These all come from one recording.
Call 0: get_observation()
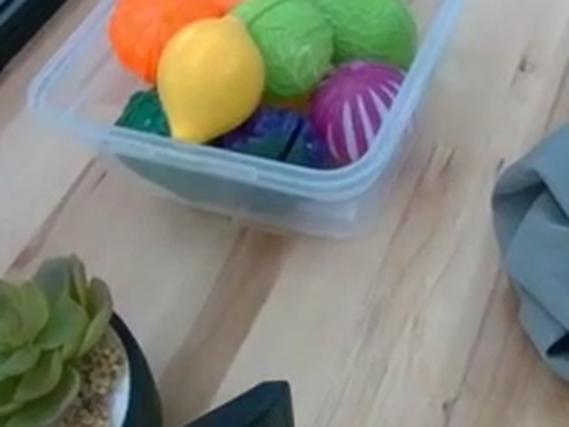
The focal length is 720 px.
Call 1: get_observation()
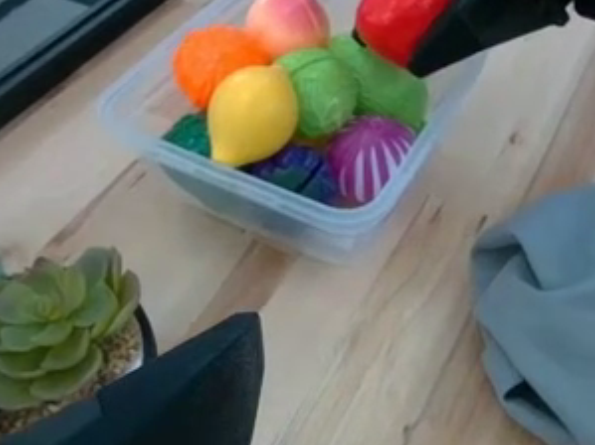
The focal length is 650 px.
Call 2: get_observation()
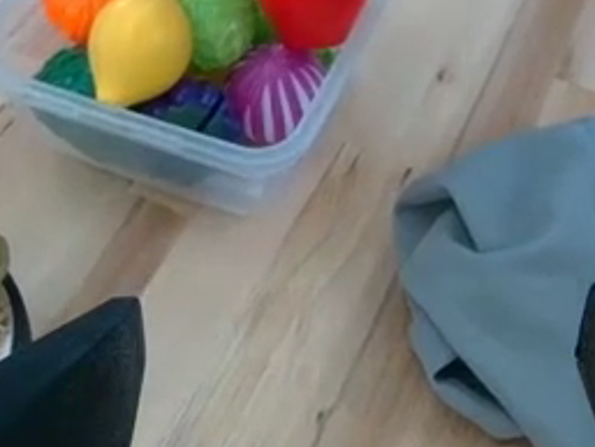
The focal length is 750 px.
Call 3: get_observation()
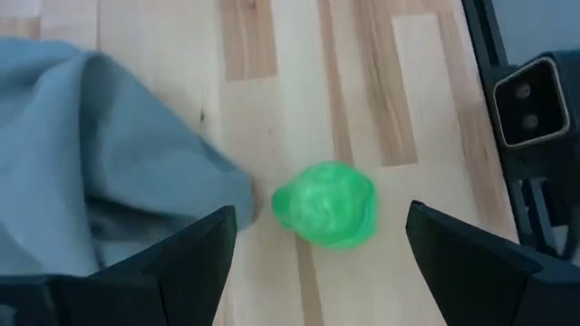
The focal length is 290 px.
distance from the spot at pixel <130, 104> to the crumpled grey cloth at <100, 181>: 4.6 cm
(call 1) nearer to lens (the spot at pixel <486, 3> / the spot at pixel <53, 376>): The spot at pixel <53, 376>
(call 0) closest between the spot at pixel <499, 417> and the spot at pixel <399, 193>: The spot at pixel <499, 417>
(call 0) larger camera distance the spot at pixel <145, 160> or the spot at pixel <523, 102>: The spot at pixel <523, 102>
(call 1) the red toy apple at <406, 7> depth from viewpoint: 31.1 cm
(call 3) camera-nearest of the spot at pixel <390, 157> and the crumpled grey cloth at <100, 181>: The crumpled grey cloth at <100, 181>
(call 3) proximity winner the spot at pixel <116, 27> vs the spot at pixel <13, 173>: The spot at pixel <13, 173>
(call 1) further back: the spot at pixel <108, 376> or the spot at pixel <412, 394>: The spot at pixel <412, 394>
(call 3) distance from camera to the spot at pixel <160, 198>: 15.6 cm
